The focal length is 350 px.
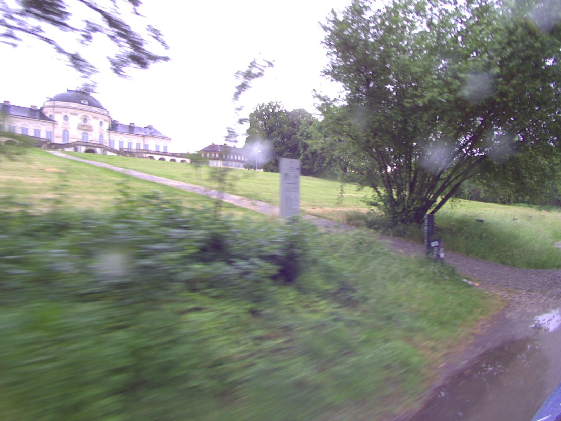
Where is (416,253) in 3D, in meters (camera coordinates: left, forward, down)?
(-2.78, 6.99, 0.84)

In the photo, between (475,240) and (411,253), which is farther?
(475,240)

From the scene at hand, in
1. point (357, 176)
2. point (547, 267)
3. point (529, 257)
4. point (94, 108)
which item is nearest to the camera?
point (94, 108)

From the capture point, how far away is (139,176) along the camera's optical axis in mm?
18995

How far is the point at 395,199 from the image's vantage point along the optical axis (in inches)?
431

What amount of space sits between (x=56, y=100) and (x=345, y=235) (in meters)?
5.44

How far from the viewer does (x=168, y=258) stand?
467 centimetres

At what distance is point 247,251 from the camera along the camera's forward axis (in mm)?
5128

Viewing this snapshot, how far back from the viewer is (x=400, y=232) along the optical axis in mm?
10332

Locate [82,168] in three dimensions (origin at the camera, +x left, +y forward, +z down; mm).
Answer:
(11102, 20070, -2271)

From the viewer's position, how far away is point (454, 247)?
30.3 ft

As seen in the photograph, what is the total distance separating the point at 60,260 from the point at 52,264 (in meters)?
0.10

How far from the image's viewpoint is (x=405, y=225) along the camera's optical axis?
34.0ft

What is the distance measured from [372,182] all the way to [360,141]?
2.05 meters

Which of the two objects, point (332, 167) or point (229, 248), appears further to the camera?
point (332, 167)

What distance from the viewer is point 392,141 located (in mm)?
9343

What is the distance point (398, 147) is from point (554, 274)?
474 centimetres

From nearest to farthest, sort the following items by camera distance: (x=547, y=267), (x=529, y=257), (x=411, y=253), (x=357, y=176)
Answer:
(x=411, y=253) → (x=547, y=267) → (x=529, y=257) → (x=357, y=176)

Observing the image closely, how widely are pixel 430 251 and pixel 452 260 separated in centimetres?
140

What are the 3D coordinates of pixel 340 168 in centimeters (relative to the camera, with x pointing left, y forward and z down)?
(-224, 1269, -148)

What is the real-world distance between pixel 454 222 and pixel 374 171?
3913 mm

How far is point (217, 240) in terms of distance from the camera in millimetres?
5459

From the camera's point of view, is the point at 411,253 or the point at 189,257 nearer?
the point at 189,257
